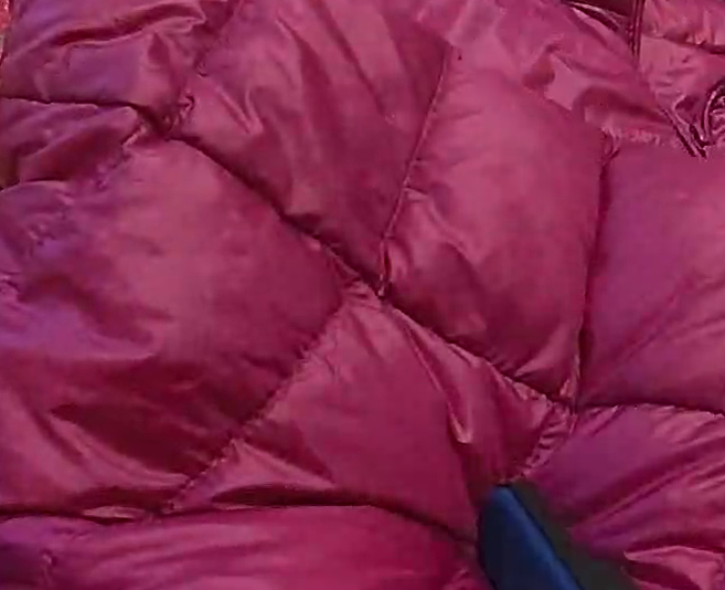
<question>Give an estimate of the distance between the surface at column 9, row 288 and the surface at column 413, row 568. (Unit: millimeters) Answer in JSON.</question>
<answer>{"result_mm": 78}</answer>
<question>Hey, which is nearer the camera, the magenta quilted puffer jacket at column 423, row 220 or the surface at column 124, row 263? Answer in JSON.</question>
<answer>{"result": "surface at column 124, row 263"}</answer>
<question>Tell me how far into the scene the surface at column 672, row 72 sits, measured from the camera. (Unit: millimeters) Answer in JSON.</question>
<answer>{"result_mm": 210}</answer>
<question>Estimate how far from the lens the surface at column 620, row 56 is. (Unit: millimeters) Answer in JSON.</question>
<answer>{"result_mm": 200}</answer>
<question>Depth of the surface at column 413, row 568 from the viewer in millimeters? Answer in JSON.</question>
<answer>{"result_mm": 99}</answer>
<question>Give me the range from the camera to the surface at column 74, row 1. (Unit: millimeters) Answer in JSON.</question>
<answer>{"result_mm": 114}</answer>
